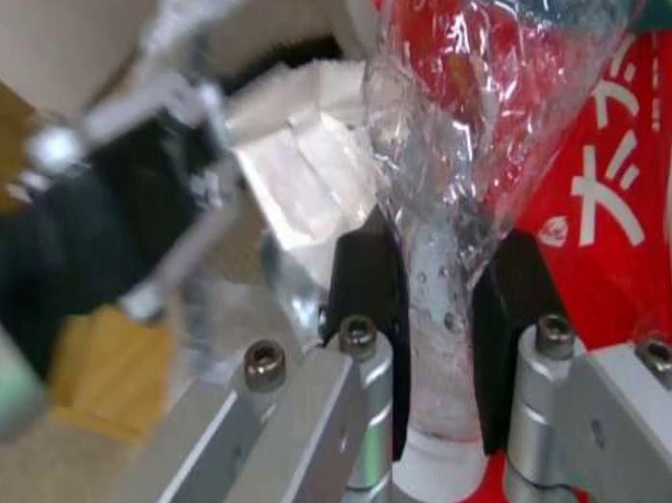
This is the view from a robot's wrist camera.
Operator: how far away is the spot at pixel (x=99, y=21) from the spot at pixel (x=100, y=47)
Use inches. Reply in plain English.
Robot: The segment joining the spot at pixel (x=100, y=47) and the spot at pixel (x=99, y=21) has a length of 1.4 in.
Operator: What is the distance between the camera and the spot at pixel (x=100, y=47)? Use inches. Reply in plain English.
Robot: The spot at pixel (x=100, y=47) lies at roughly 34.4 in from the camera.
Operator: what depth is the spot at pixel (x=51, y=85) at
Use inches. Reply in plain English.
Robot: From the lens, the spot at pixel (x=51, y=85) is about 34.4 in away.
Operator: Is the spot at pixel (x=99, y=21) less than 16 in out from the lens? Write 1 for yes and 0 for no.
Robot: 0
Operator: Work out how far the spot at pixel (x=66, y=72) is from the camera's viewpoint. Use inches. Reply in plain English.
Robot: The distance between the lens and the spot at pixel (x=66, y=72) is 34.5 in.
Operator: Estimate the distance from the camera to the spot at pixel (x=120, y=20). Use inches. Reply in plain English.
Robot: From the lens, the spot at pixel (x=120, y=20) is about 34.0 in away.
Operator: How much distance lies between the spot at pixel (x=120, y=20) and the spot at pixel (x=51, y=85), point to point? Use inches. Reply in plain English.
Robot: In the real scene, the spot at pixel (x=120, y=20) and the spot at pixel (x=51, y=85) are separated by 5.8 in, point to point.
